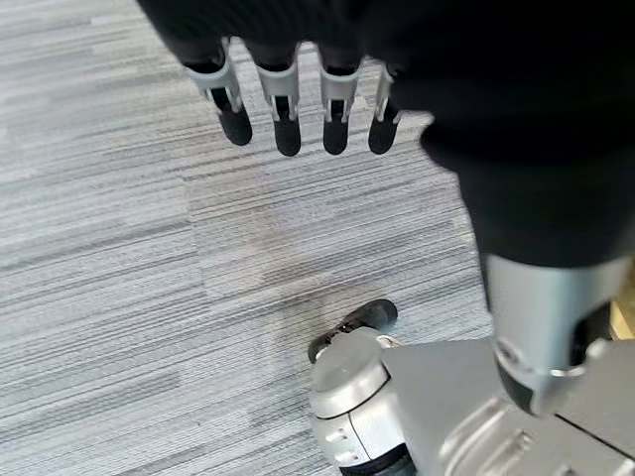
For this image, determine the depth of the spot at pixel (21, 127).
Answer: approximately 65.5 cm
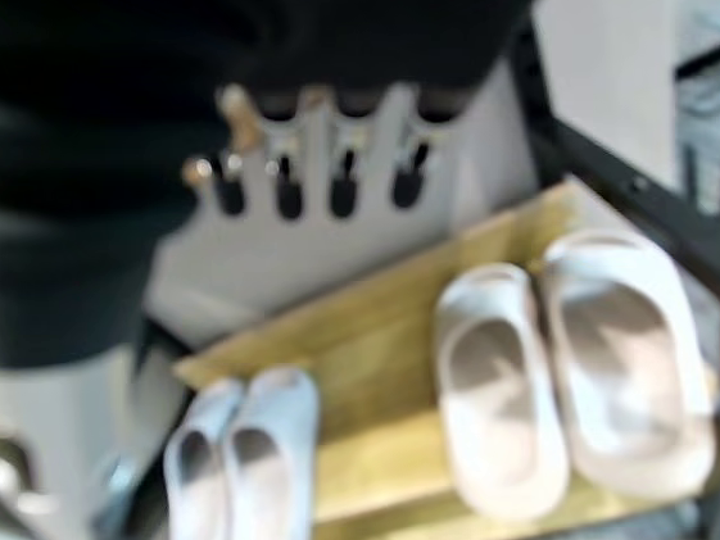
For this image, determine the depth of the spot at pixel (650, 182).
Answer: approximately 27.5 cm
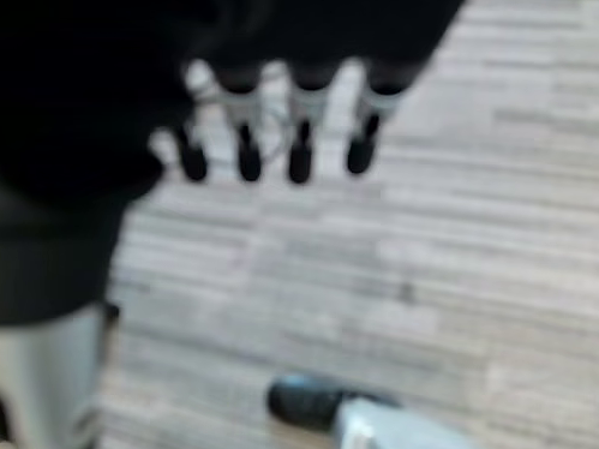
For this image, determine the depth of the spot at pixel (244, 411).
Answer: approximately 55.0 cm
